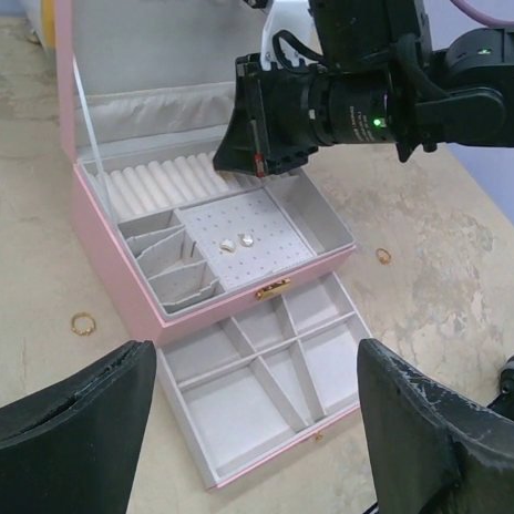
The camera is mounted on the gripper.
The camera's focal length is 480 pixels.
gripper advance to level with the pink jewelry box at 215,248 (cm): 22.2
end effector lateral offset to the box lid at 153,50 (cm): left: 10.0
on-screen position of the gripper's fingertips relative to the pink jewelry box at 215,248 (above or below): below
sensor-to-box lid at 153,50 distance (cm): 40.6
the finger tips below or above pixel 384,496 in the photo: above
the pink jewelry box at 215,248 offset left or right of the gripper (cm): left: 5.0
